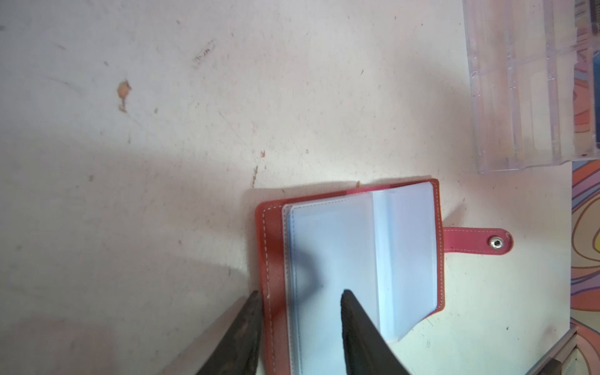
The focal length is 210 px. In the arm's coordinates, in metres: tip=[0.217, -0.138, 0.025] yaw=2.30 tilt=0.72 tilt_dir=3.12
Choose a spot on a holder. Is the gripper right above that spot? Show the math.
Holder: pixel (405, 243)
Going straight down, the gripper lands at: (291, 298)
Offset right in the picture ≈ 0.086 m
Offset up in the picture ≈ 0.015 m
Picture right, in the arm's axes = (cos(yaw), sin(yaw)) = (cos(2.30), sin(2.30)) = (-0.666, 0.746)
Picture up, in the arm's axes = (-sin(yaw), cos(yaw)) = (-0.746, -0.666)
Move = offset right · picture right + offset up · picture up = 0.086 · (-0.666, 0.746) + 0.015 · (-0.746, -0.666) = (-0.068, 0.054) m
New position = tip + move = (0.217, -0.138) + (-0.068, 0.054) = (0.149, -0.084) m
Length of the move = √((-0.068)² + 0.054²) = 0.087 m
Lined up (within 0.02 m)? 0.087 ≥ 0.02, so no
